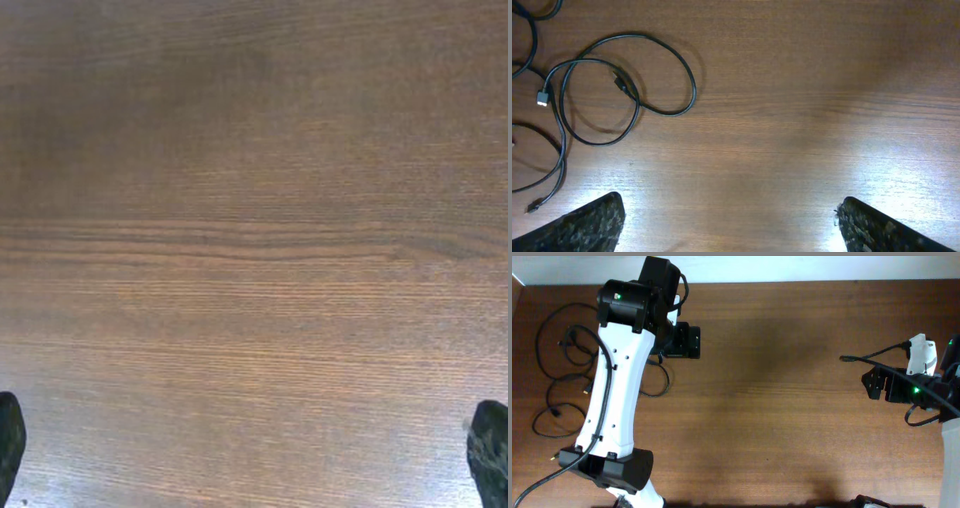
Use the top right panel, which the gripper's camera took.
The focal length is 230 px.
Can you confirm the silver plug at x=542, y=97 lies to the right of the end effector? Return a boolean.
False

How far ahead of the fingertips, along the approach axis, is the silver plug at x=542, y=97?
Roughly 10.7 inches.

